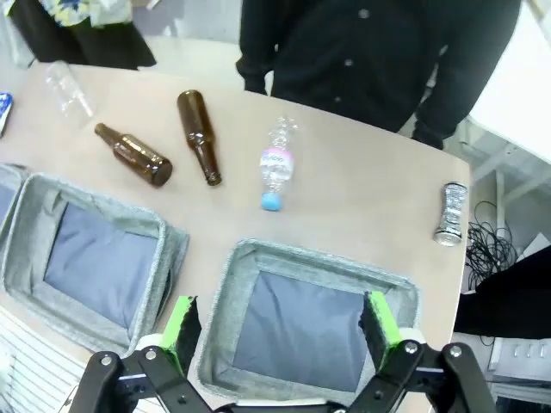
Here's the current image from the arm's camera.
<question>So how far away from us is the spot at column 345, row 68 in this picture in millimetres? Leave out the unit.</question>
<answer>516</answer>
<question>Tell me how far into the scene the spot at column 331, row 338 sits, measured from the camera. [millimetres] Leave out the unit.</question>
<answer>456</answer>
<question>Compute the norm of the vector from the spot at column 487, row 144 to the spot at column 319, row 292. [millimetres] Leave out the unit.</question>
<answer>1826</answer>
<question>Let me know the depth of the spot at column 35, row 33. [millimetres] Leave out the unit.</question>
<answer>606</answer>
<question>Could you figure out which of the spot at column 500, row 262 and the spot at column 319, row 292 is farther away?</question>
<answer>spot at column 500, row 262</answer>
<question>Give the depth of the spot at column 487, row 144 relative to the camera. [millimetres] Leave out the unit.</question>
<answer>1630</answer>
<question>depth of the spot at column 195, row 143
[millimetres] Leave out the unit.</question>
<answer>512</answer>
